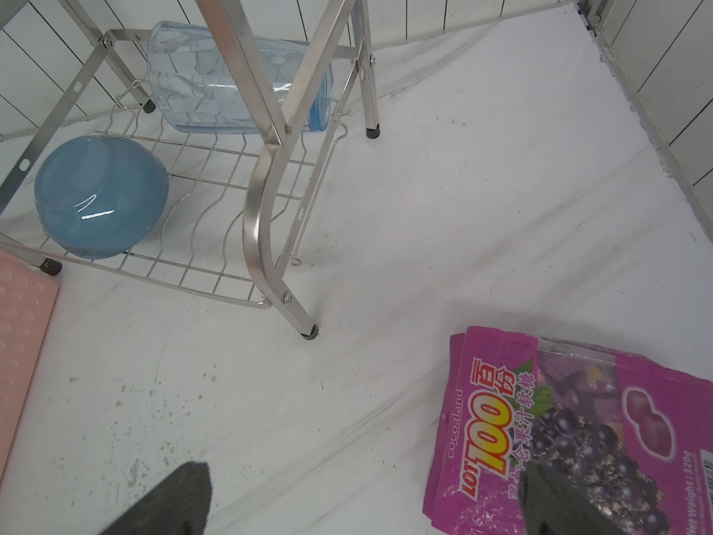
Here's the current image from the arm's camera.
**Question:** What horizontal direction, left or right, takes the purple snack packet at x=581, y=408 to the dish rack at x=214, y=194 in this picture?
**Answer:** left

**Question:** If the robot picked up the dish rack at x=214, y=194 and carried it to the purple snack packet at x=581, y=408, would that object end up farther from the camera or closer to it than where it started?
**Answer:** closer

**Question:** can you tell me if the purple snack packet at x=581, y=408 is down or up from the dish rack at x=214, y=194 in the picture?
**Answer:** down

